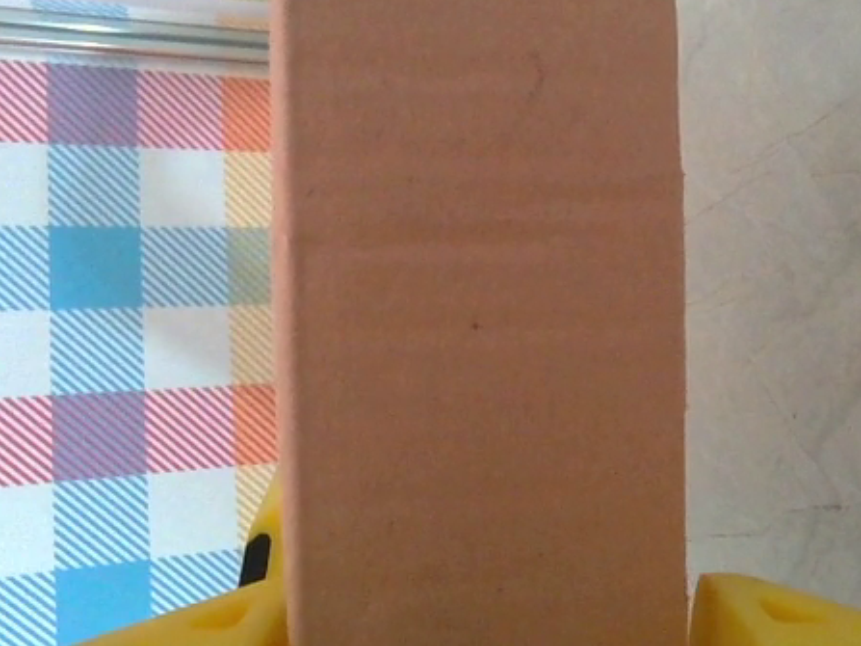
### Would the tool's pointing direction hit within 0.02 m of the thin salmon-orange card sheet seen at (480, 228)? Yes or no?
no

### remaining end effector advance to the thin salmon-orange card sheet? Give it in m. Leave out the unit.
0.008

